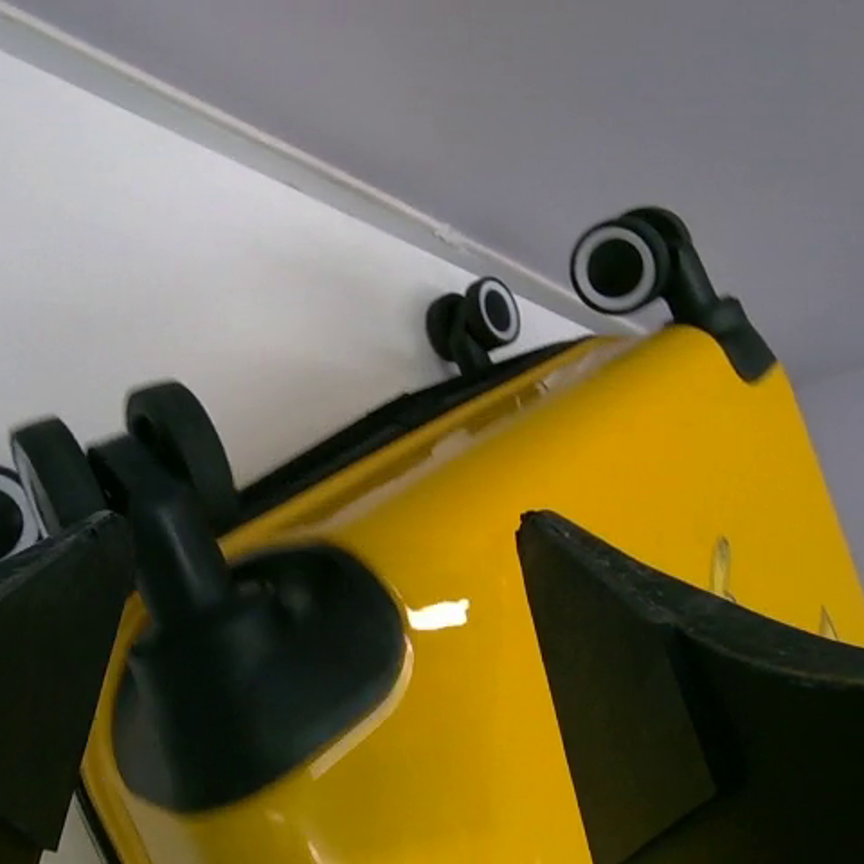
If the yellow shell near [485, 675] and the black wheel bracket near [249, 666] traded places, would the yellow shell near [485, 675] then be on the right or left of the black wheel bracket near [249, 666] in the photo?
Left.

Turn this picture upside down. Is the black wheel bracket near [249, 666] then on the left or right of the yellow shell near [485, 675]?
Right.

